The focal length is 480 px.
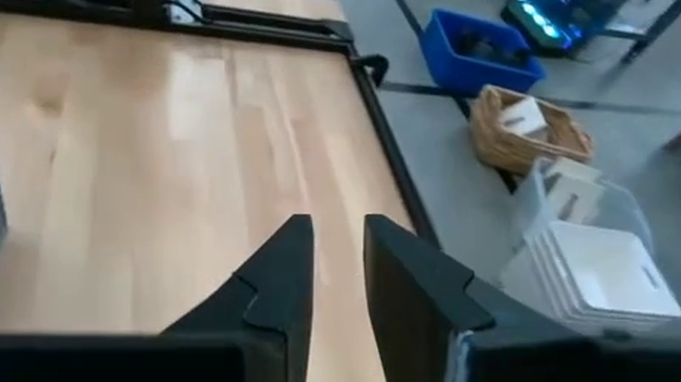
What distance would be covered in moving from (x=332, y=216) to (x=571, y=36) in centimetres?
309.9

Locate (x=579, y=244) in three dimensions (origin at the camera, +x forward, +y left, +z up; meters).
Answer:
(1.693, -0.785, -0.173)

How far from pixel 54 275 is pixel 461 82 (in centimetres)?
231.9

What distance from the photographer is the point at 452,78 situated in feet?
8.188

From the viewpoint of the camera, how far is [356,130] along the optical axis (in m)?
0.813

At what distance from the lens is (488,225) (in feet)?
6.652

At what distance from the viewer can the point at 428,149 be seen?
7.208 feet

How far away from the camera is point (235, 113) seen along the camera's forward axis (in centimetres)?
73.5

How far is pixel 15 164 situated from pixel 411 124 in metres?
1.893

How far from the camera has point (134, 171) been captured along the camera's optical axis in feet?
1.984

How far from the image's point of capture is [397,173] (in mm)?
766

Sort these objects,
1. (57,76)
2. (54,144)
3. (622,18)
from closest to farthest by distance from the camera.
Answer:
1. (54,144)
2. (57,76)
3. (622,18)

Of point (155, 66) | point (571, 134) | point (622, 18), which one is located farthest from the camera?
point (622, 18)

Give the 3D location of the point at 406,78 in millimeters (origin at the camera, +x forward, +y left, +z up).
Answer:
(2497, -335, 586)

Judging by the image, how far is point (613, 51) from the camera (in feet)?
12.064

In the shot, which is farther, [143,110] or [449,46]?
[449,46]

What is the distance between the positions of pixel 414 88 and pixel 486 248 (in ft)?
3.049

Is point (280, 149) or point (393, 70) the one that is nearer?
point (280, 149)

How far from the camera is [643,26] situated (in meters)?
3.672

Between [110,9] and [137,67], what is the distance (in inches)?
5.00

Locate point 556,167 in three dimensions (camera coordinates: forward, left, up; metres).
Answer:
(2.010, -0.857, 0.100)

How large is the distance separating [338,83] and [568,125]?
1.792 meters

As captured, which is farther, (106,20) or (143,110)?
(106,20)
